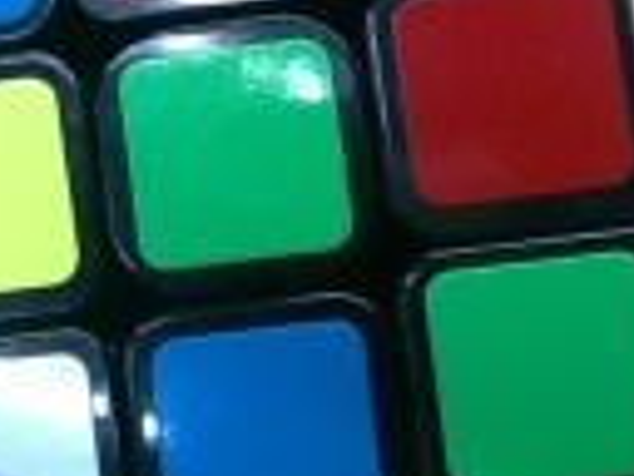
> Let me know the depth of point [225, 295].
Around 0.078 m
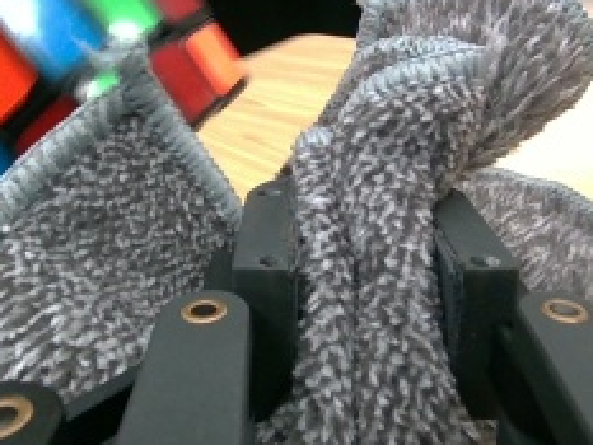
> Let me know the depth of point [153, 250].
Around 0.108 m
